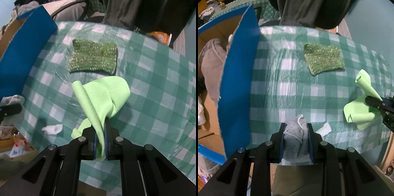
Find the depth of the lime cloth at pixel (104,96). Answer: 119 millimeters.
How far off is the spot at (130,123) from whoever took this picture? Answer: 170 millimeters.
What's the spatial distance between the lime cloth at pixel (104,96) and the spot at (34,63)? Answer: 255 millimeters.
need distance the spot at (36,81) to the spot at (158,102) Answer: 300 millimeters.
Does the spot at (133,69) fall at a range of less than 300 millimeters from the camera? (yes/no) Answer: Yes.
